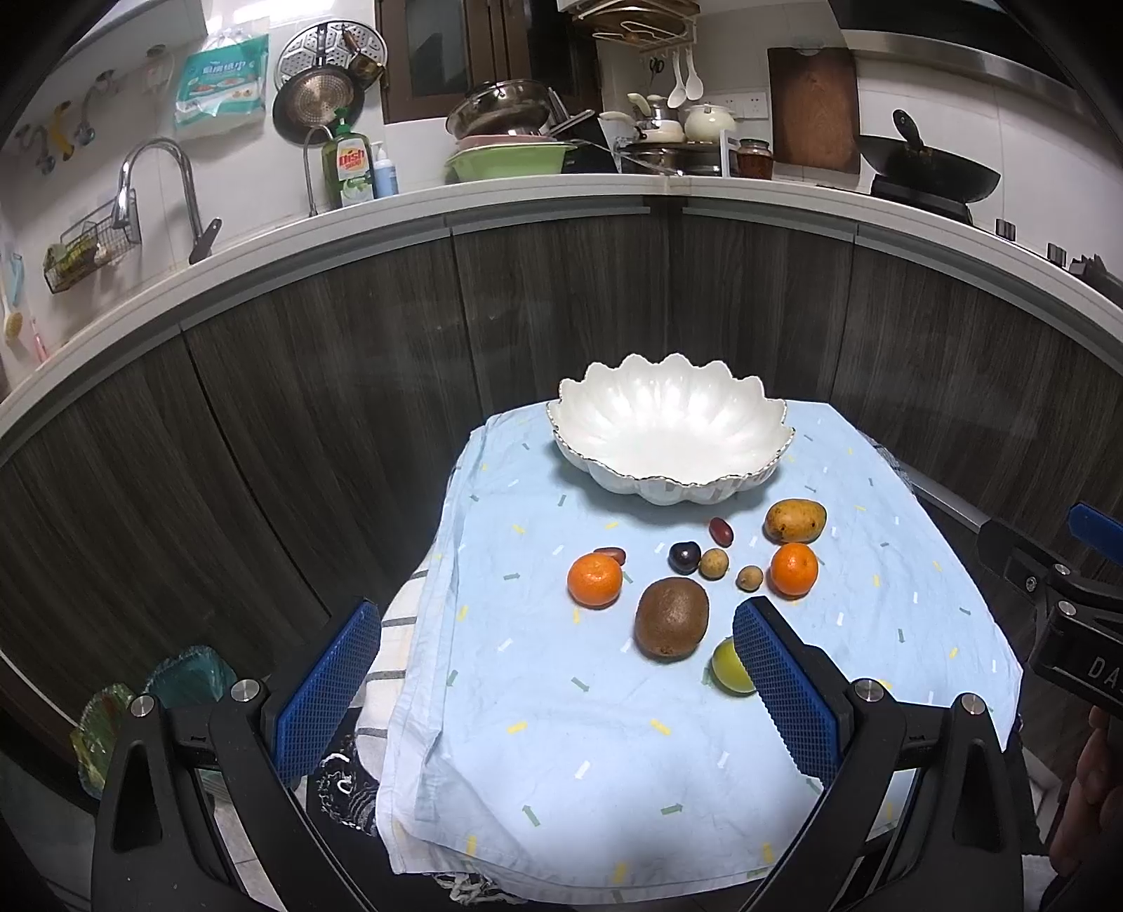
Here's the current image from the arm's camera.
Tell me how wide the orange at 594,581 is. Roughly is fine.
4 cm.
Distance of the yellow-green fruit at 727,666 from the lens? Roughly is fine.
26 cm.
